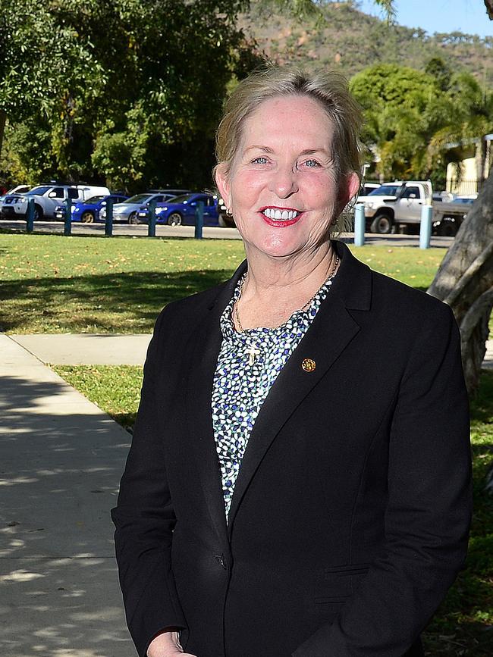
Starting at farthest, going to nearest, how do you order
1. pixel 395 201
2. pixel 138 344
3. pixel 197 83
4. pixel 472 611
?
pixel 395 201, pixel 197 83, pixel 138 344, pixel 472 611

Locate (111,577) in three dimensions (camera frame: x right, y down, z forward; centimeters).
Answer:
(-61, 112, 467)

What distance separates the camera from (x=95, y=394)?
8.44 meters

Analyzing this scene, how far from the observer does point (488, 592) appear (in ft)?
15.7

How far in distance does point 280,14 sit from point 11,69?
18.7 feet

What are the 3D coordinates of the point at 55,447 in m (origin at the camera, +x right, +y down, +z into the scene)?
(-1.23, 0.77, 6.70)

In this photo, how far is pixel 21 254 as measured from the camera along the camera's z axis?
21.9 meters

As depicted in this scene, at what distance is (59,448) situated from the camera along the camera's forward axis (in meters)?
6.68

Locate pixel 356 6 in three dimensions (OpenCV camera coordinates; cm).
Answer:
(95, -279, 900)

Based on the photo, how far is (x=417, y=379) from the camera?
81.9 inches

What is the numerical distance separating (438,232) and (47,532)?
1352 inches

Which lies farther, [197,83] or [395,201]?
[395,201]

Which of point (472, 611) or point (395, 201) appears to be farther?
point (395, 201)

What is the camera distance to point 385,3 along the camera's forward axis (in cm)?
859

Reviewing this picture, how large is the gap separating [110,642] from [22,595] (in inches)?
23.0

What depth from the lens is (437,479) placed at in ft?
6.73

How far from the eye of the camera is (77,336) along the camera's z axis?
448 inches

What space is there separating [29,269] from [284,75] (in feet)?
54.8

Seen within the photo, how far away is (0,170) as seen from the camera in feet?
179

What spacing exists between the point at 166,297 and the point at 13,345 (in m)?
4.46

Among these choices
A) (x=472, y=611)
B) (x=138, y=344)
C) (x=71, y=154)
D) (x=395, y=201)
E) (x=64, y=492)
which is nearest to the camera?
(x=472, y=611)

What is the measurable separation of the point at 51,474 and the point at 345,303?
13.8 feet

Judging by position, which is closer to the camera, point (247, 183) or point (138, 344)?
point (247, 183)
